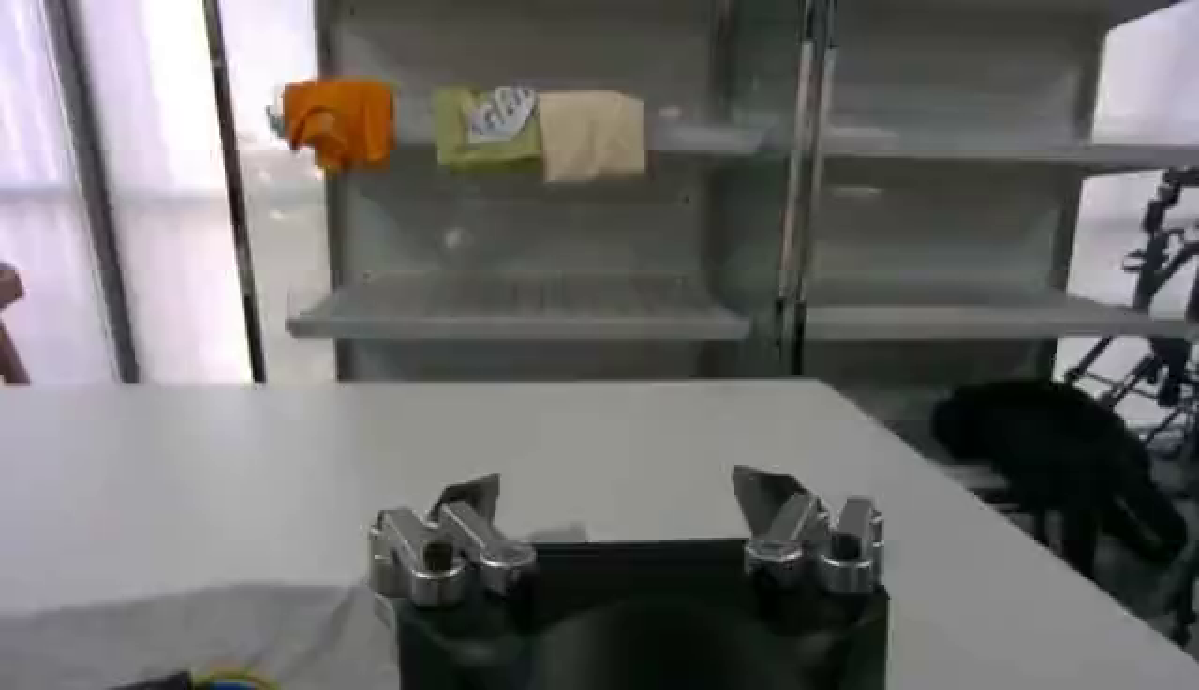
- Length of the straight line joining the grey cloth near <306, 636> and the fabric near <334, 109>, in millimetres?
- A string stretched from the grey cloth near <306, 636> to the fabric near <334, 109> would measure 1010 millimetres.
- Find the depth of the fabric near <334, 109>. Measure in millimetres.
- From the lens, the fabric near <334, 109> is about 1079 millimetres away.
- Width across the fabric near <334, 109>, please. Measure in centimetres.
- The physical width of the fabric near <334, 109> comes out to 18.7 centimetres.
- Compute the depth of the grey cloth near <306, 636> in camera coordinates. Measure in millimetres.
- The estimated depth of the grey cloth near <306, 636> from the camera is 313 millimetres.
